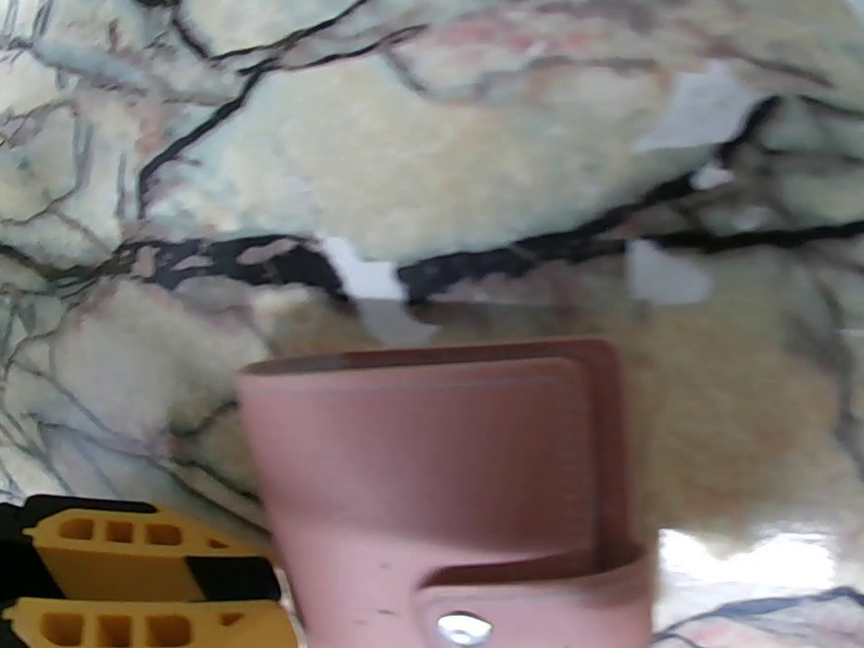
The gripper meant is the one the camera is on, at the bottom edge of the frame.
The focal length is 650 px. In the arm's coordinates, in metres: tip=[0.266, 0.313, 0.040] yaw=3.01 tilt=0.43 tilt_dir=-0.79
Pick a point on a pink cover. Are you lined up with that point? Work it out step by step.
Pink cover: pixel (461, 479)
Going straight down, the gripper lands at: (529, 557)
Offset right in the picture ≈ -0.014 m
Offset up in the picture ≈ 0.013 m
Picture right, in the arm's axes = (cos(yaw), sin(yaw)) = (cos(3.01), sin(3.01)) = (-0.991, 0.131)
Picture up, in the arm's axes = (-sin(yaw), cos(yaw)) = (-0.131, -0.991)
Move = offset right · picture right + offset up · picture up = -0.014 · (-0.991, 0.131) + 0.013 · (-0.131, -0.991) = (0.012, -0.015) m
Goal = tip + move = (0.266, 0.313) + (0.012, -0.015) = (0.278, 0.298) m
Distance to move = √(0.012² + (-0.015)²) = 0.019 m
Lined up (within 0.02 m)? 0.019 < 0.02, so yes
